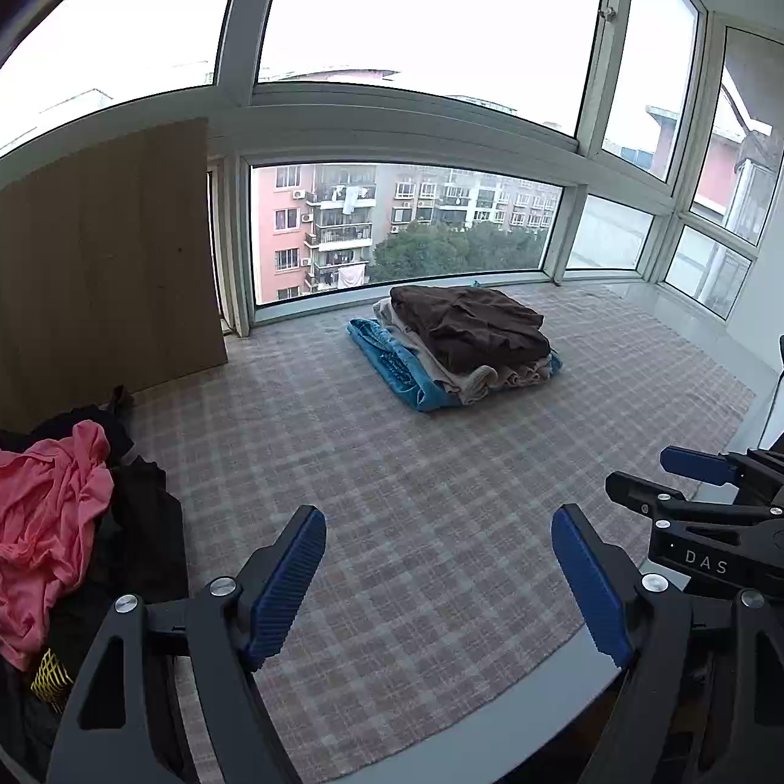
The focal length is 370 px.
The width of the blue garment at pixel (x=386, y=355) is 61mm.
Relative to the camera, the black garment at pixel (x=470, y=327) sits at a depth of 581mm.
